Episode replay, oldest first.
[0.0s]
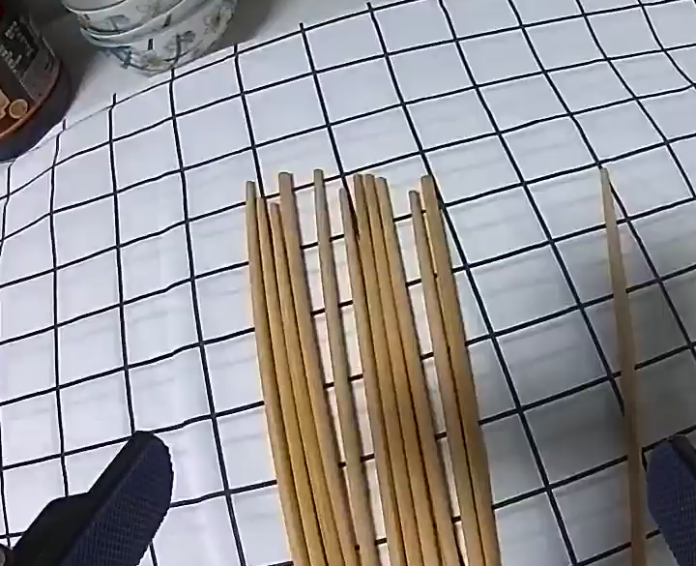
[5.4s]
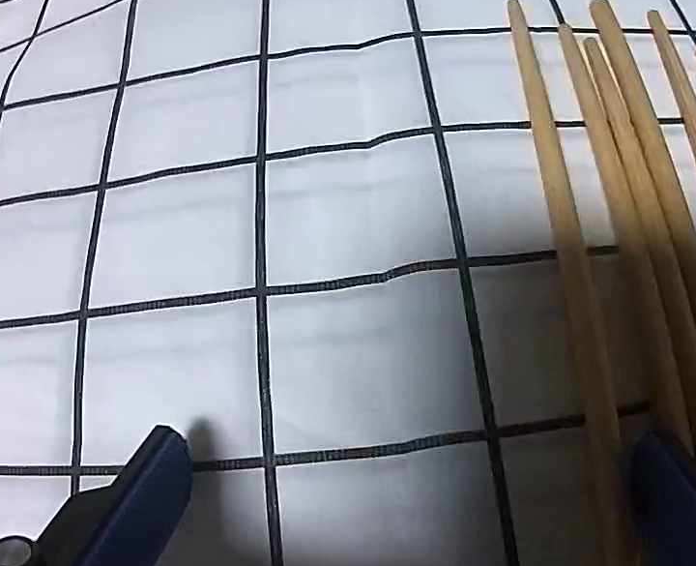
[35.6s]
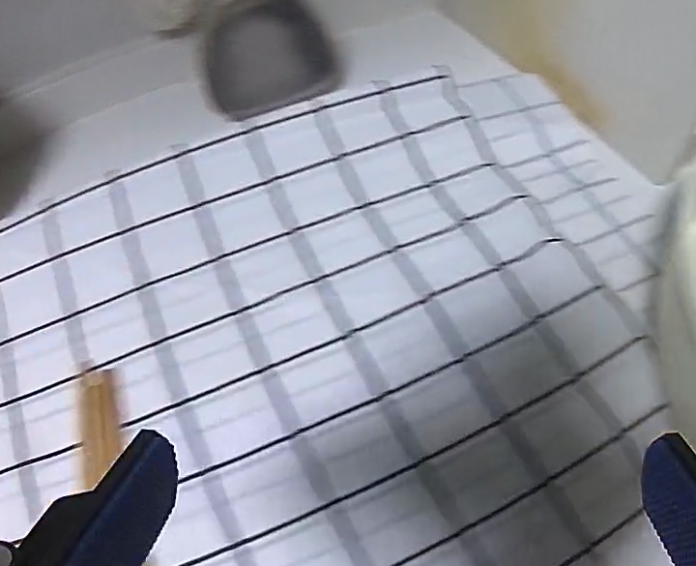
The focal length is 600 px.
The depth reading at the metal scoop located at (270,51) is 370 millimetres.
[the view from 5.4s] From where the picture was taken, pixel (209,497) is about 117 millimetres away.
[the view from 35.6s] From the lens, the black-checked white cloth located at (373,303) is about 321 millimetres away.
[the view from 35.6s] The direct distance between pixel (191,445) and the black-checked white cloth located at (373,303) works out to 122 millimetres.
